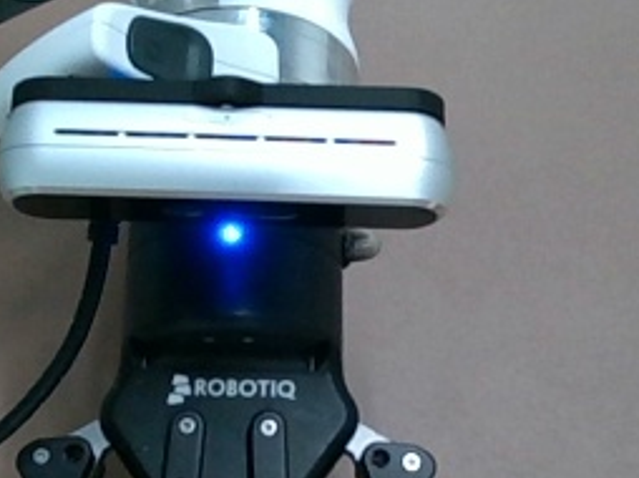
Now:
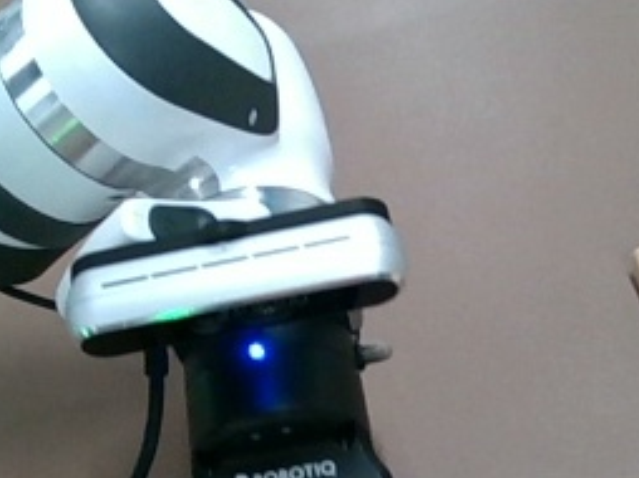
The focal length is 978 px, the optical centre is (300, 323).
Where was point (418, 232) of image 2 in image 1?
[436, 65]
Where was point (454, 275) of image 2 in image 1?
[476, 126]
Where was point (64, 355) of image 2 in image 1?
out of view
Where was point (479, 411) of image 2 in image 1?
[479, 302]
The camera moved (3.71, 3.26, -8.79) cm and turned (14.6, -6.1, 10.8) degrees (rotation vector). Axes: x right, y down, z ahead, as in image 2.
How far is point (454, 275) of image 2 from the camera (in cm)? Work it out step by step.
Match in image 1: (476, 126)
Lens distortion: small
Corrected for the turn = (476, 126) rotated by (-14.6, 6.1, -10.8) degrees = (564, 336)
Disparity in x = 564 - 454 = 110 px
Pixels from centre = 564 - 300 = 264 px
Depth = (focal length * move right - pixels from centre * move ahead) / disparity = (978 * 3.71 - 264 * (-8.79)) / 110 = (3628.38 - (-2320.56)) / 110 = 5948.94 / 110 = 54.1 cm
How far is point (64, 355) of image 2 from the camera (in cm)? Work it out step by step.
Match in image 1: out of view, so can't triangulate
Depth by eye: about 56.9 cm
